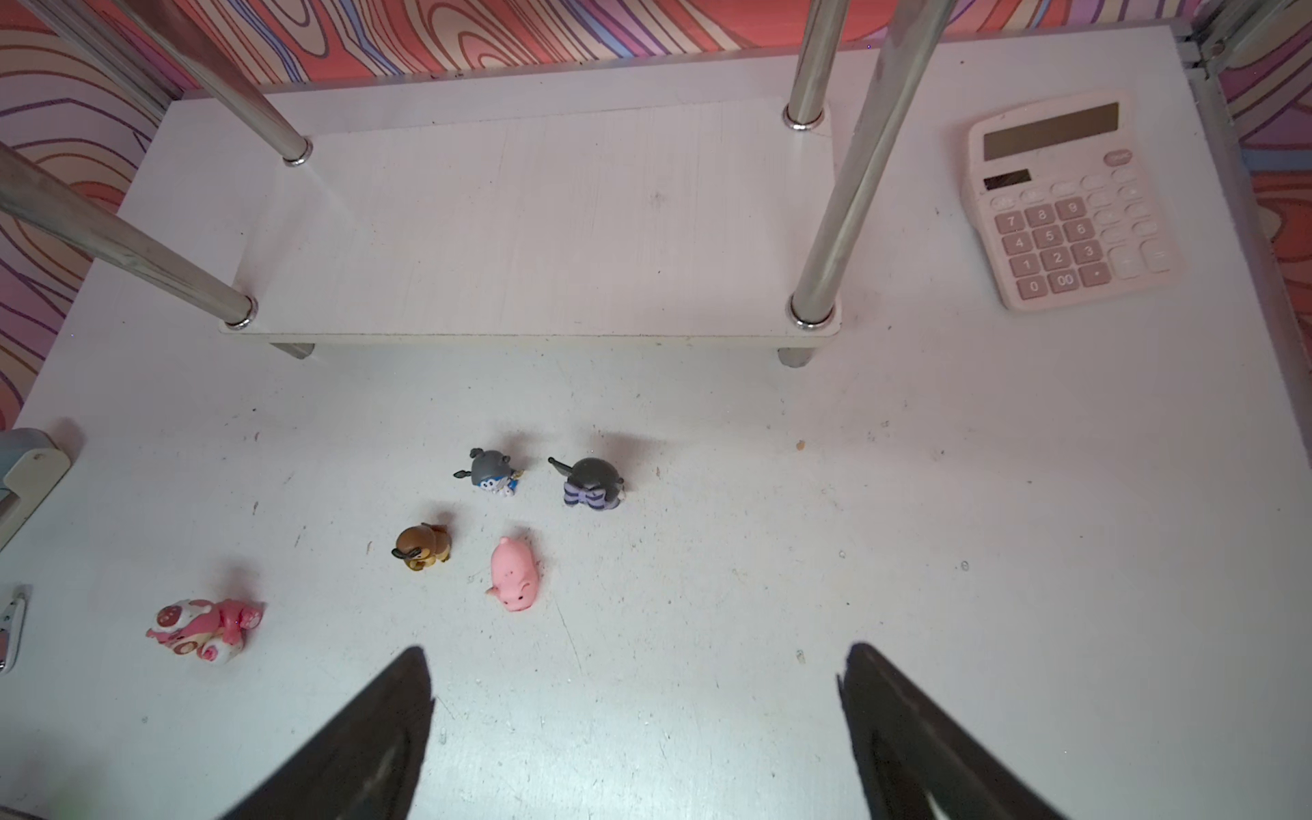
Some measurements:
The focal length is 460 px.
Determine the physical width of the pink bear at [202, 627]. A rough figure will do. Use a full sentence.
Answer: Edge to edge, the pink bear at [202, 627] spans 4 centimeters.
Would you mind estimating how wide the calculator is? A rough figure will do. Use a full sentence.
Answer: To fit around the calculator, the fingers should spread 14 centimeters.
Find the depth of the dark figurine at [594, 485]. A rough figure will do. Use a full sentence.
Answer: The dark figurine at [594, 485] sits 32 centimeters from the camera.
